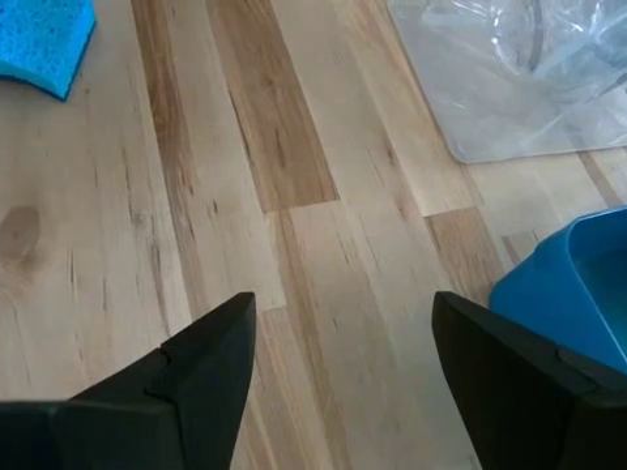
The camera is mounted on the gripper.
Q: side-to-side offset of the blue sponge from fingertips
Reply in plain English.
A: Measured sideways from the fingers, the position of the blue sponge is 15.7 centimeters left.
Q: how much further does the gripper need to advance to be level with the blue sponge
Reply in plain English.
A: Only counting the approach direction, the blue sponge is forward of the fingertip plane by 13.3 centimeters.
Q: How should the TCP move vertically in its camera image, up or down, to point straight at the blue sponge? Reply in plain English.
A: From the wrist cam's viewpoint, getting the tool on the blue sponge means going up.
